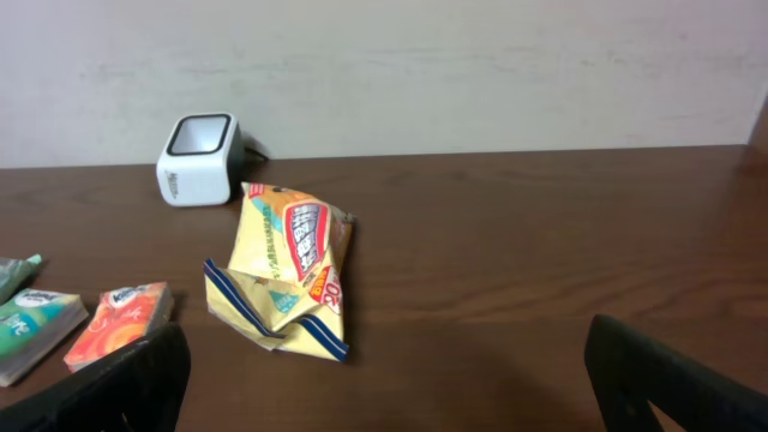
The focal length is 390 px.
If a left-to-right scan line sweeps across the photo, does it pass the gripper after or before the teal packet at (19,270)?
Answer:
after
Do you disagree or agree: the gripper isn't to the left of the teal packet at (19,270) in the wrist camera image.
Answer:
agree
